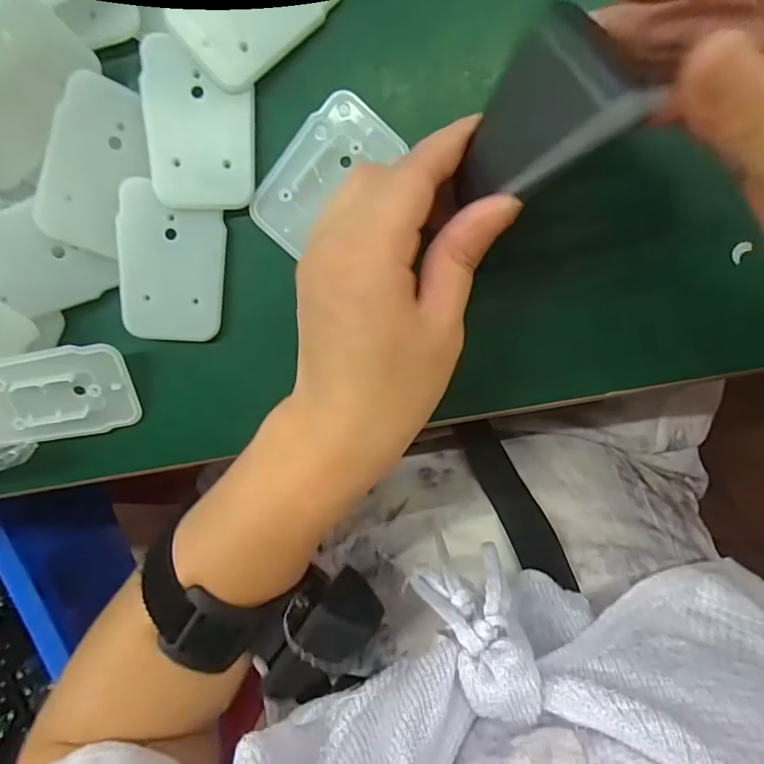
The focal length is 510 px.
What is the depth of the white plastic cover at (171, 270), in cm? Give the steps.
Opposite edges: (150, 179), (150, 340)
Real size ≈ 7.1 cm
Apparent size = 340 - 179 = 161 px
Depth = focal length × real size / apparent size = 510 × 7.1 / 161 = 22.5 cm
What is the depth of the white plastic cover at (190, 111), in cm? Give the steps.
Opposite edges: (176, 36), (176, 209)
Real size ≈ 7.3 cm
Apparent size = 209 - 36 = 173 px
Depth = focal length × real size / apparent size = 510 × 7.3 / 173 = 21.5 cm
